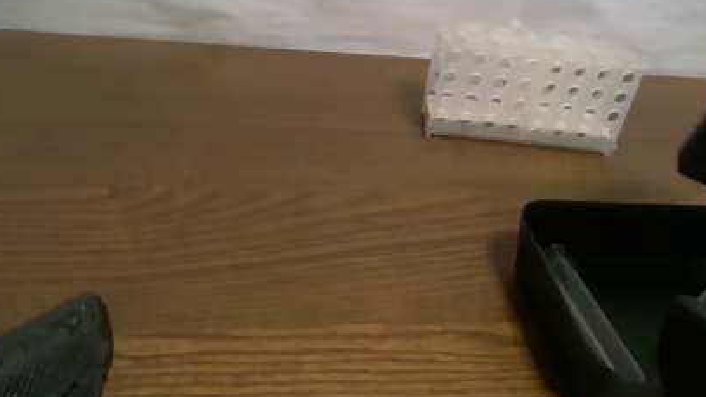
[request] With 20 centimetres more along my pointing direction, would I still be short of the black plastic tray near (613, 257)? (Y/N)
[reply] Y
[request] How far must the arm move sideways so the gripper is aligned with the white perforated rack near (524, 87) (cm)? Roughly is fine. Spell it out.
[reply] ten centimetres right
[request] Determine the axial distance between the fingertips and the white perforated rack. Use cm. Roughly is fine. Spell it out.
[reply] thirty-nine centimetres
[request] Determine the left-right offset of the black plastic tray from the fingertips. Use cm. Roughly is fine. Spell it out.
[reply] fifteen centimetres right
